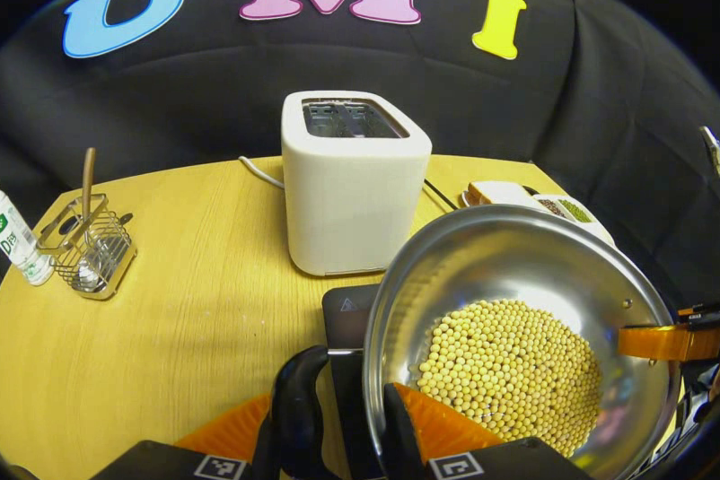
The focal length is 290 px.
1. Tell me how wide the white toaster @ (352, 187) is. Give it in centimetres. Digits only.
11.7
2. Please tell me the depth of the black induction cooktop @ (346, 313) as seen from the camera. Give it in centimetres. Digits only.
21.6
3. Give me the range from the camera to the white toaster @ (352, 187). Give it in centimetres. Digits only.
21.6
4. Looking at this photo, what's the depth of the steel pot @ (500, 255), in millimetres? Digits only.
205
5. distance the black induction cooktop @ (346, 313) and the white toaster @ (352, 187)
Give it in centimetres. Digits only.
11.0
